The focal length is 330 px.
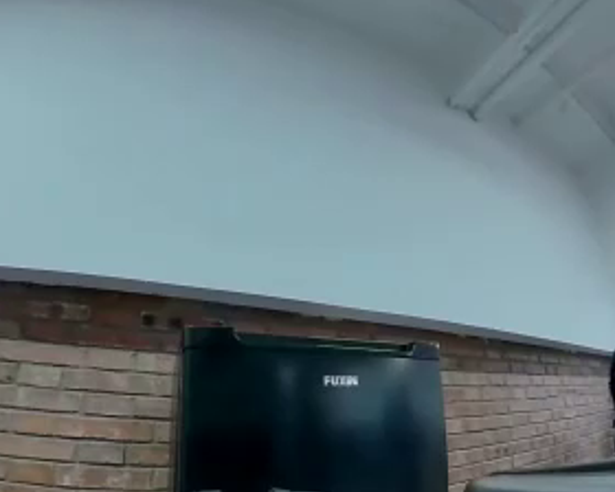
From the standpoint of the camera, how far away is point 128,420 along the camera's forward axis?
0.648 metres

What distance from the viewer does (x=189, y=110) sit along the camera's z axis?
1049 millimetres

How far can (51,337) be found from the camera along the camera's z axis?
0.659 m

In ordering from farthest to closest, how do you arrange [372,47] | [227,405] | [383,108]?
[372,47]
[383,108]
[227,405]

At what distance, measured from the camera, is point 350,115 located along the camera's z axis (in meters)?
1.420

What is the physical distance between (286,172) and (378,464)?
0.892 metres

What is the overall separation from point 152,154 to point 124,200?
0.184 meters

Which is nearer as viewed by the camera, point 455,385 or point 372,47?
point 455,385

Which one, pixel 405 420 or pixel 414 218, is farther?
pixel 414 218

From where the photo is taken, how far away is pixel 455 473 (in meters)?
0.988

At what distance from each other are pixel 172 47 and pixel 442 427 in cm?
147.5

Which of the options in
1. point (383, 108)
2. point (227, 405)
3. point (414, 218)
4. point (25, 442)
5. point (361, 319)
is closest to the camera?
point (227, 405)

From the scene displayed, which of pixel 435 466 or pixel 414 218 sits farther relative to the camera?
pixel 414 218

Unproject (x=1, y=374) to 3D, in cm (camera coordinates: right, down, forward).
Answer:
(-74.4, 28.0, 55.4)

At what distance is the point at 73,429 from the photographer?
1.892 feet

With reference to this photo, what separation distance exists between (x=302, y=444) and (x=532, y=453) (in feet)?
4.924

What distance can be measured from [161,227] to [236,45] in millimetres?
981

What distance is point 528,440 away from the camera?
4.046 ft

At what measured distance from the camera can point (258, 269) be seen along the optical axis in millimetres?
873

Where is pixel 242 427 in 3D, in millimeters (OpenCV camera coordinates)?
(-73, 215, 349)

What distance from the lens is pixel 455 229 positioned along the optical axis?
1384mm

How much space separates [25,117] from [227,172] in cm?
64.9

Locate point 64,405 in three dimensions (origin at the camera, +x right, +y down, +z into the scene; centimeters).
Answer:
(-57.8, 36.3, 59.5)
